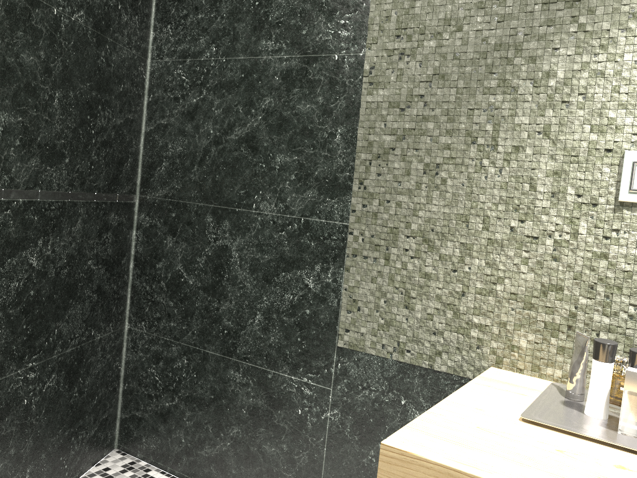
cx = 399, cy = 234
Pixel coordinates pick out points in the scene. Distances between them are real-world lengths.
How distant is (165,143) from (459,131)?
49.4 inches

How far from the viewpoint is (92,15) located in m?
1.81

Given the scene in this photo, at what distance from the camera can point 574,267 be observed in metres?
1.44

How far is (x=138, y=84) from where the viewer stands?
2.16 metres

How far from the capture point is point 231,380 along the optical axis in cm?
200

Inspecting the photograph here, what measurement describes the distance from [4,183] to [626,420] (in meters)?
12.5

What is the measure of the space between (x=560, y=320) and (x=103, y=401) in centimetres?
181

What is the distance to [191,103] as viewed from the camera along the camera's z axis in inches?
82.7

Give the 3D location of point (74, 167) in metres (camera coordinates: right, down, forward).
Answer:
(-1.08, -0.23, 1.81)

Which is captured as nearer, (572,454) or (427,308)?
(572,454)

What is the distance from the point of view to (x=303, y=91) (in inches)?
73.1

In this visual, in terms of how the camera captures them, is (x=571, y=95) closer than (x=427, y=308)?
Yes

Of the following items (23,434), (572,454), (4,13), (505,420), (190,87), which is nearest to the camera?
(572,454)

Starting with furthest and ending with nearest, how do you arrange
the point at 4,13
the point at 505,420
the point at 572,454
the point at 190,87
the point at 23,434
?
the point at 190,87 → the point at 23,434 → the point at 4,13 → the point at 505,420 → the point at 572,454

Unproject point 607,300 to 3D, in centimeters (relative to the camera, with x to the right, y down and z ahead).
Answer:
(54, 17, 140)

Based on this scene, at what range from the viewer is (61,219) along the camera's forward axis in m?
1.77

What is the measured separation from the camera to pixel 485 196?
155 centimetres

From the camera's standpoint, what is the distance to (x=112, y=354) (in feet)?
7.18

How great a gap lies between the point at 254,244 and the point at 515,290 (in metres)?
0.96

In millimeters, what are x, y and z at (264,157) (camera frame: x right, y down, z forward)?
(-484, -275, 1936)

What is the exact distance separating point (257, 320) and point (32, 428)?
0.77m

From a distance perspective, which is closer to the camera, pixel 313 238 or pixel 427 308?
pixel 427 308

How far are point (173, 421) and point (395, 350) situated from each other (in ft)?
3.48
